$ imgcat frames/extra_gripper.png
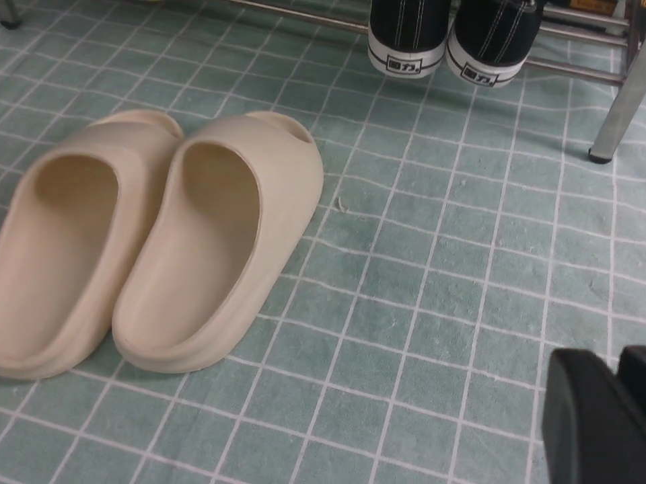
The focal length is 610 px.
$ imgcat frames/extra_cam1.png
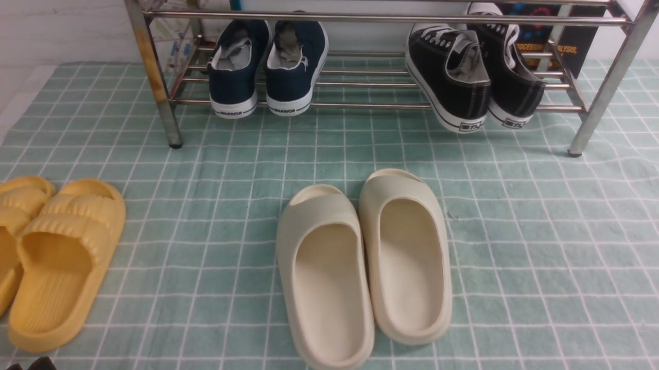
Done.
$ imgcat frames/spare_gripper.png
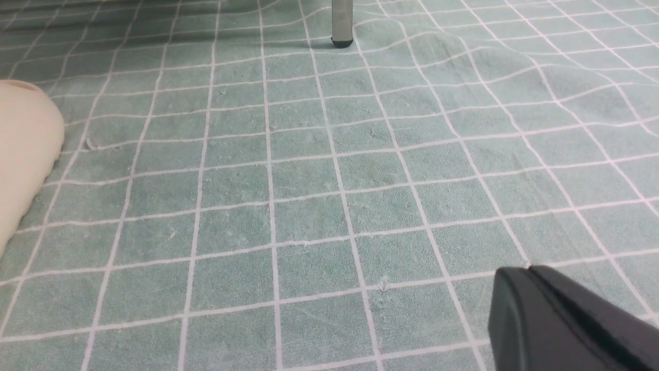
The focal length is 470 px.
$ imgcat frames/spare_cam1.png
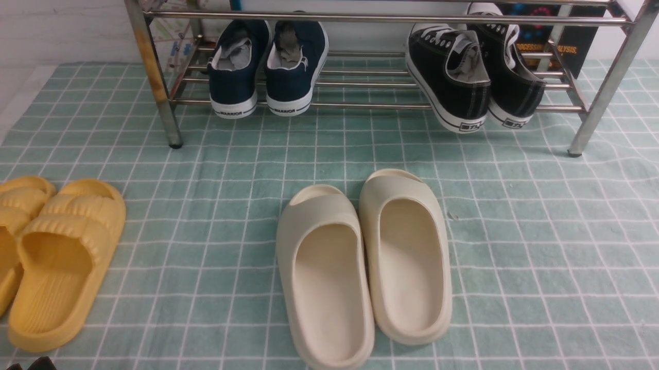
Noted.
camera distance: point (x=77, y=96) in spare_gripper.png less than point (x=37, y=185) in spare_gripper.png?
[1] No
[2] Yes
1
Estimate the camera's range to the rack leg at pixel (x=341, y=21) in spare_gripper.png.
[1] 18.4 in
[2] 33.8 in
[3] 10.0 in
1
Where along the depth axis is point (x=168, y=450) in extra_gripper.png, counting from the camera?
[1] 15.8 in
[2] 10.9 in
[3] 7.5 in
1
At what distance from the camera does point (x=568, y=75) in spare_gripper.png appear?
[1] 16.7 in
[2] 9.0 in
1
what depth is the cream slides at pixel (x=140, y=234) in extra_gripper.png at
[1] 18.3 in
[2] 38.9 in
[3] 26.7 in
1
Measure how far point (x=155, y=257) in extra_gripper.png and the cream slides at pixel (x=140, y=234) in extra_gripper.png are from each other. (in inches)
0.9 in.
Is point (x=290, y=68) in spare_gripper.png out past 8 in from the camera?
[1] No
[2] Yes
2
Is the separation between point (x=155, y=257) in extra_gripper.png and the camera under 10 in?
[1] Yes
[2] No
2
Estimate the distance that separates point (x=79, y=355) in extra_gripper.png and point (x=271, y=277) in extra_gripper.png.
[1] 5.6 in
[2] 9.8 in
1
